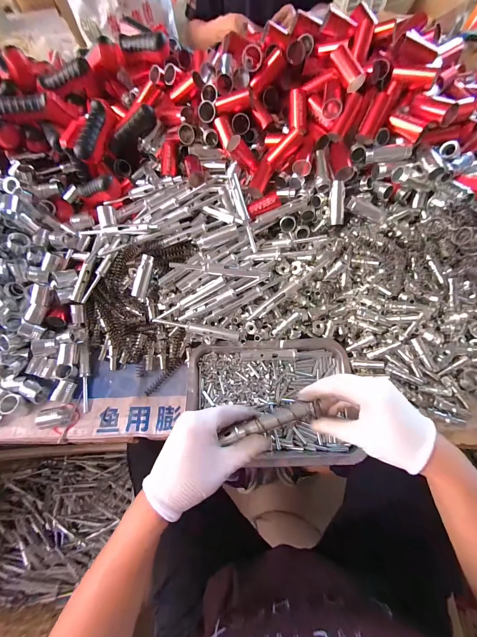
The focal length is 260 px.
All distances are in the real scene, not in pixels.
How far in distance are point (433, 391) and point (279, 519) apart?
2.221ft

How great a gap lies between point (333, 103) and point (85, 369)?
23.53 inches

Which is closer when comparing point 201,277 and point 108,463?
point 201,277

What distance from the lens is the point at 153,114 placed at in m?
0.46

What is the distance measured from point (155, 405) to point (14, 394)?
22.1 centimetres

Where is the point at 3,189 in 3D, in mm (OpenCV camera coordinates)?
(-438, -239, 465)

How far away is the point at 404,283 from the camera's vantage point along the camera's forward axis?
1.389 feet

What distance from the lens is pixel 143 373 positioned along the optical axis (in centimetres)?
43.1

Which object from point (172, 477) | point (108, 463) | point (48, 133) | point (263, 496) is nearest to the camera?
point (172, 477)

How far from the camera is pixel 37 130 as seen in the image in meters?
0.49

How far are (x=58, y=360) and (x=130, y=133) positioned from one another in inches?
16.79

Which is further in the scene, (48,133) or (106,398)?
(48,133)

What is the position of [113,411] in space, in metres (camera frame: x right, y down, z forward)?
(-0.202, 0.149, 0.415)

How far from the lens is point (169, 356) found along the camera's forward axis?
0.45 meters

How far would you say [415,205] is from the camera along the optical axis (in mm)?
469

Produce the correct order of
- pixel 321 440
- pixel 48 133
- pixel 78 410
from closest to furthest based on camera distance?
pixel 321 440 < pixel 78 410 < pixel 48 133

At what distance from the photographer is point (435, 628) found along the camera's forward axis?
319mm

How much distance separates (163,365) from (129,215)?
0.932 feet

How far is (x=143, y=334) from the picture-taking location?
1.488 ft

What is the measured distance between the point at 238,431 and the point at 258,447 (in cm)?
2.8

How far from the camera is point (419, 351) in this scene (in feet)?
1.33

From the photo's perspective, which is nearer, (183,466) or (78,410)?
(183,466)

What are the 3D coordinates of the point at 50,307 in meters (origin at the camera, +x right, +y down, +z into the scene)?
(-0.328, -0.020, 0.443)
